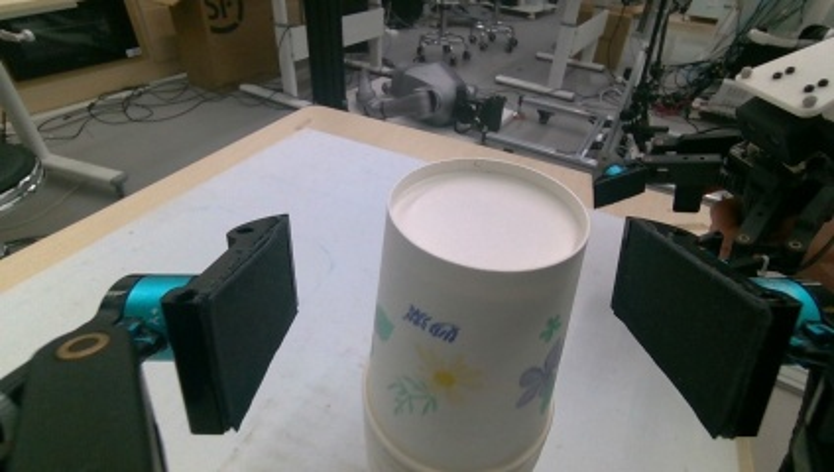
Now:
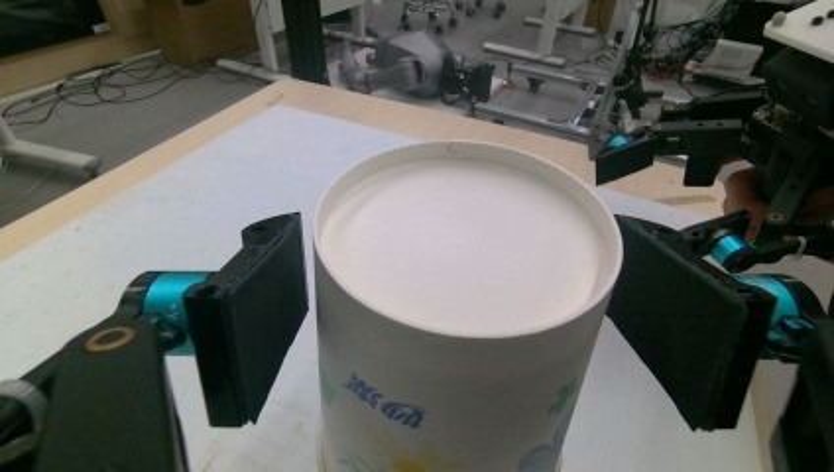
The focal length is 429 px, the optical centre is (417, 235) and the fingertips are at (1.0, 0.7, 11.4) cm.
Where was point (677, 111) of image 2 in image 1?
[666, 145]
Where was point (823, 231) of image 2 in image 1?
[783, 251]
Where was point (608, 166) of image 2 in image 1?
[604, 191]
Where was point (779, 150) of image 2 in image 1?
[751, 182]
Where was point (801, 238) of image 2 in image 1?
[765, 257]
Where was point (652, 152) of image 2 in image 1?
[643, 180]
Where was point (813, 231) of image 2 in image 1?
[775, 250]
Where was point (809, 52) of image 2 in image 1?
[769, 101]
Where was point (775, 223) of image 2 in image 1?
[743, 243]
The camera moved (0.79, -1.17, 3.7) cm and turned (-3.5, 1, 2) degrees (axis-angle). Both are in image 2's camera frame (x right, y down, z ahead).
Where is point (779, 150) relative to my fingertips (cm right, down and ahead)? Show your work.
Same point in image 1: (751, 182)
Lens distortion: small
Corrected for the turn = (751, 182) rotated by (3.5, -1, -2) degrees = (740, 145)
Disparity in x = 740 - 779 = -39 px
Pixels from centre = 740 - 417 = 323 px
Depth = (focal length × move right - pixels from centre × move ahead) / disparity = (429 × 0.79 - 323 × 3.7) / (-39) = (338.91 - 1195.1) / (-39) = -856.19 / (-39) = 22.0 cm
Right of the camera ≈ 18.8 cm
Down from the camera ≈ -4.5 cm
From the fingertips = (right, down, depth) - fingertips = (18.8, -4.5, 22.0) - (1.0, 0.7, 11.4) = (17.8, -5.2, 10.6) cm
Between the fingers? no
